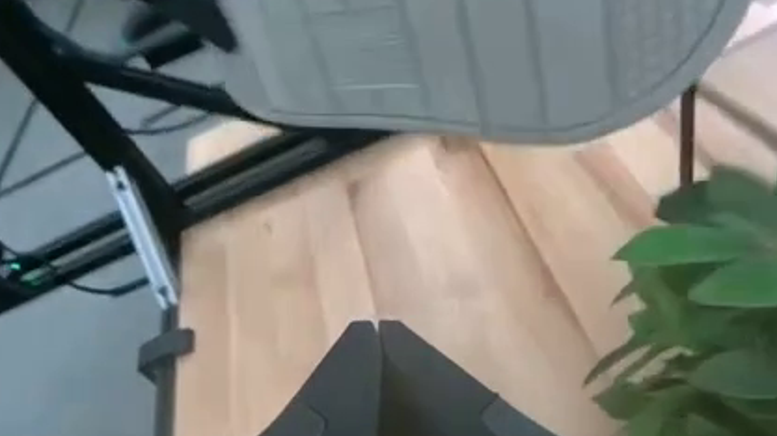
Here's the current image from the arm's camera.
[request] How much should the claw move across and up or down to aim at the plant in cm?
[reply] Move 13.9 cm right and 5.7 cm down.
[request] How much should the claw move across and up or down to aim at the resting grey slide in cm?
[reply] Move 5.4 cm right and 5.3 cm up.
